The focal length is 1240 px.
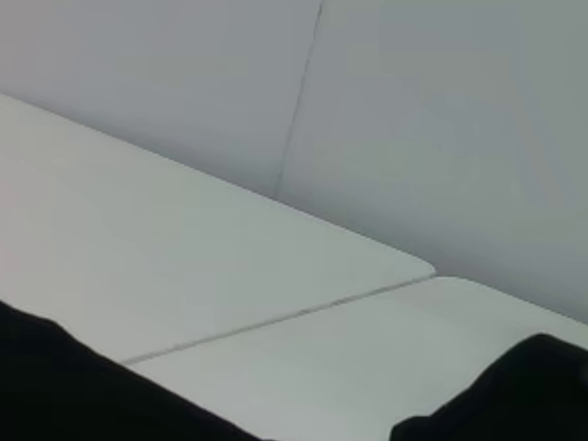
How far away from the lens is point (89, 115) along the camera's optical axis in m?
1.08

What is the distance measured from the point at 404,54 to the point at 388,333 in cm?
26.1

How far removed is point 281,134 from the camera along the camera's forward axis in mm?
997

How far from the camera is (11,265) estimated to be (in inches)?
28.24

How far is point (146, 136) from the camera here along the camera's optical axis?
3.467 feet

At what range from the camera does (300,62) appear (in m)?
0.98

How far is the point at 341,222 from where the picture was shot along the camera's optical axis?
0.98m

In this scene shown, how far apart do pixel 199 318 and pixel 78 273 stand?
0.08 m

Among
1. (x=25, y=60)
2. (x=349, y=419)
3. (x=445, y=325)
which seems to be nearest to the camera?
(x=349, y=419)

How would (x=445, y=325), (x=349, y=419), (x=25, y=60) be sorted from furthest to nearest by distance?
1. (x=25, y=60)
2. (x=445, y=325)
3. (x=349, y=419)

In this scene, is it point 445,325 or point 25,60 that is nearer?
point 445,325

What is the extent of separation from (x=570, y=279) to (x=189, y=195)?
0.958ft

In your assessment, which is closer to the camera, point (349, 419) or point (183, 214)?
point (349, 419)

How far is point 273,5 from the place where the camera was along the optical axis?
3.222ft

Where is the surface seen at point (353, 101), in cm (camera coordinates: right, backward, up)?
(4.6, -96.3, 9.2)

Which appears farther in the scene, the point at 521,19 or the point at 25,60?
the point at 25,60

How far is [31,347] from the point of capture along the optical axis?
24.13 inches

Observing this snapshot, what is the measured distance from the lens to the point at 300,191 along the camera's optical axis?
3.270 ft

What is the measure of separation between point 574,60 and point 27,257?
404 millimetres

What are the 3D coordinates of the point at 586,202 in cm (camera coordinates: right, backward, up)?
(21.0, -88.7, 1.3)

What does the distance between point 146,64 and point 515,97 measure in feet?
1.05

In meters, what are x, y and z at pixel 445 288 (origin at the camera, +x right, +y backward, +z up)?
(0.109, -0.891, -0.049)

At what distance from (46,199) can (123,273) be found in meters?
0.13
